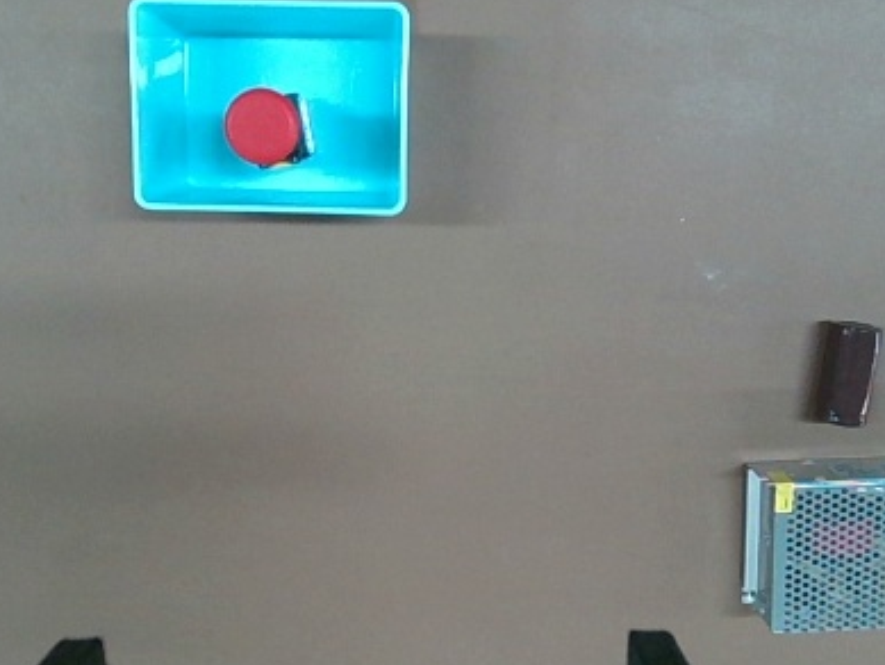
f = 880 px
how much to nudge the hand left or right for the red button at (x=262, y=124)
7.4 cm to the left.

how far do the fingers have to go forward to get to the red button at (x=262, y=124)
Approximately 29.6 cm.

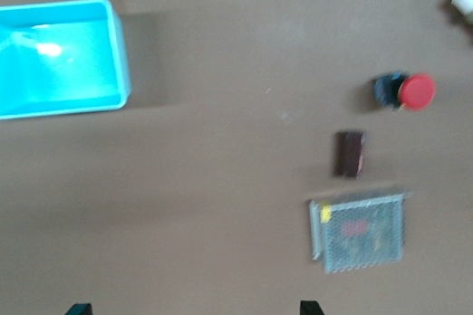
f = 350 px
how much to nudge the hand left or right for the red button at (x=418, y=90)
22.7 cm to the right.

how far do the fingers have to go forward to get to the red button at (x=418, y=90)
Approximately 23.2 cm.

